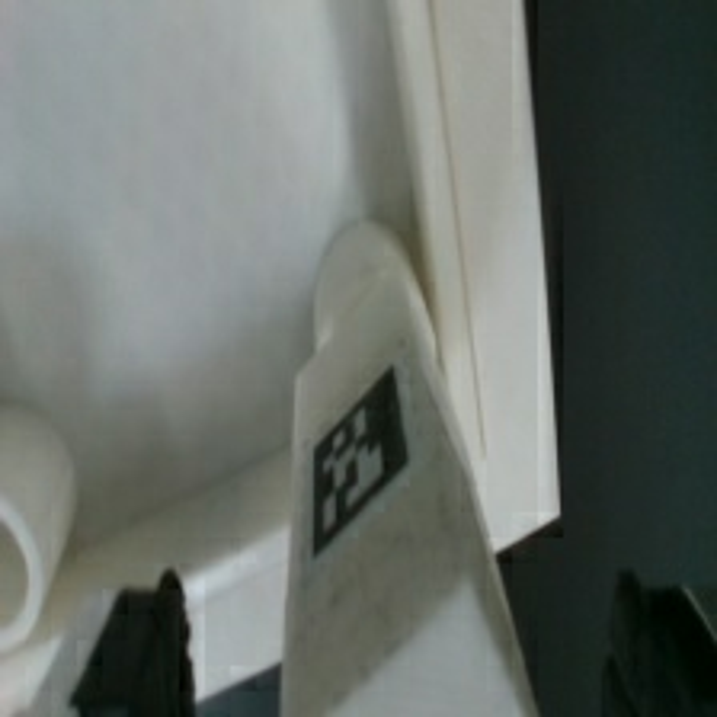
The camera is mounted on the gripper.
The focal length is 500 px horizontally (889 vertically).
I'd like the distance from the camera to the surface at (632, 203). 7 in
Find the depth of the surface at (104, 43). 5 in
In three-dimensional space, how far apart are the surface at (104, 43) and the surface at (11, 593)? 4 in
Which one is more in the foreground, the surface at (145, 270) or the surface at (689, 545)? the surface at (145, 270)
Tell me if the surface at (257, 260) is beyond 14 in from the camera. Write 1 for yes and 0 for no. 0
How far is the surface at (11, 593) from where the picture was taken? 6 in
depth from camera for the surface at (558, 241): 7 in
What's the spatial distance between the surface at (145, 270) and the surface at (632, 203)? 6 in
